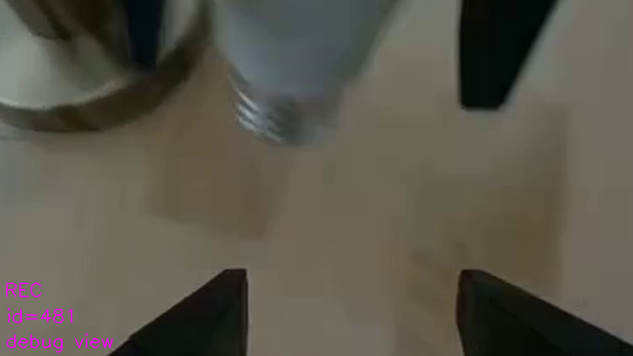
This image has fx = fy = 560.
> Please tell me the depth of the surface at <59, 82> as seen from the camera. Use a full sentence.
From the viewpoint of this photo, the surface at <59, 82> is 19.9 cm away.
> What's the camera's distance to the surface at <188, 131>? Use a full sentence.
The range from the camera to the surface at <188, 131> is 20.9 cm.
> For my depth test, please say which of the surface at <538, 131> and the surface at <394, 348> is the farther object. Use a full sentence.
Between the surface at <538, 131> and the surface at <394, 348>, the one lying at greater depth is the surface at <538, 131>.
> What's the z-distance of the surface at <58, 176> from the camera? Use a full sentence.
Along the camera's viewing axis, the surface at <58, 176> is 20.3 cm out.
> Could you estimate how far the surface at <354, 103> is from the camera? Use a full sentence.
From the viewpoint of this photo, the surface at <354, 103> is 21.1 cm away.
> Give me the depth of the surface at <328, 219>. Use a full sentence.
From the lens, the surface at <328, 219> is about 18.7 cm away.
